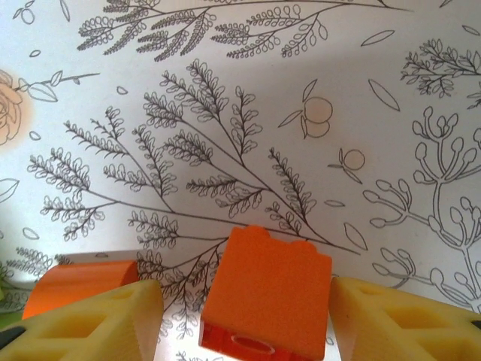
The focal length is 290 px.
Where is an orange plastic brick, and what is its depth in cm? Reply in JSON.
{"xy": [267, 289], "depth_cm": 8.4}
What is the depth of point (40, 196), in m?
0.109
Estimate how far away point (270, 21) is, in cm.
9.8
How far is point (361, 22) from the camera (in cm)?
9.5
